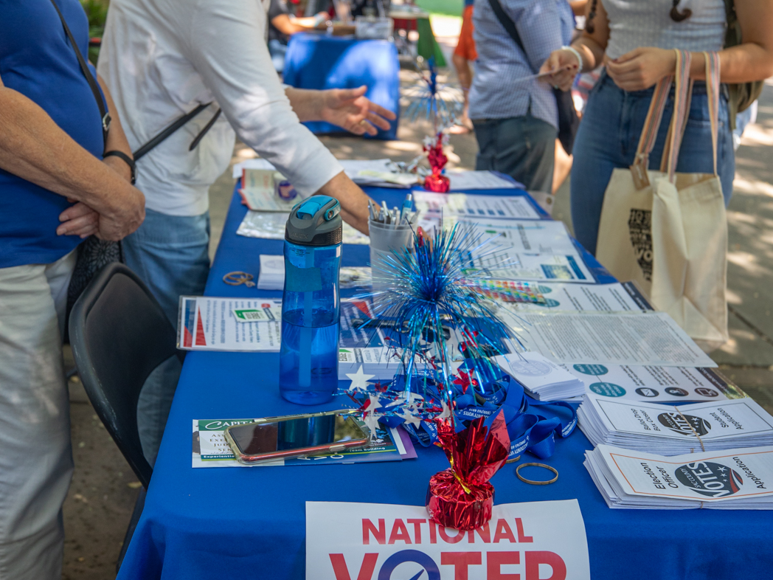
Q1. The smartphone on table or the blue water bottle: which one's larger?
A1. The blue water bottle.

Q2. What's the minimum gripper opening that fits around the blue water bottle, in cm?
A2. 7 cm.

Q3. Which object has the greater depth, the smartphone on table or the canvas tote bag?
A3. The canvas tote bag.

